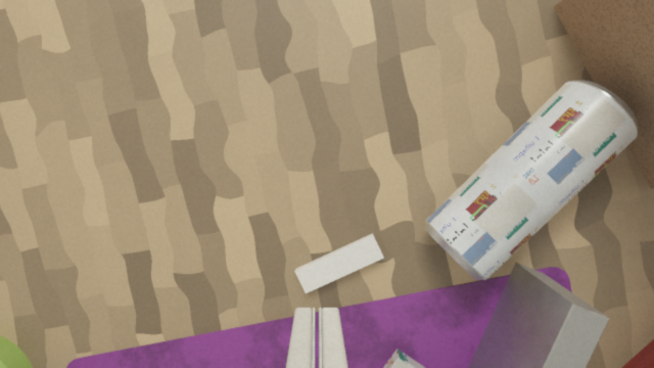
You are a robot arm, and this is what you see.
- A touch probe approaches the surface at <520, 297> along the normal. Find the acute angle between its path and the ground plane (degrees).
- 0 deg
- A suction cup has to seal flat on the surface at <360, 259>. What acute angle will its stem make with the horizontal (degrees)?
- 90 deg
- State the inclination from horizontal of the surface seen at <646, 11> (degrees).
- 90 deg
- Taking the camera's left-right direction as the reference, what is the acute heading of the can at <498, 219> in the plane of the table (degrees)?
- 46 deg
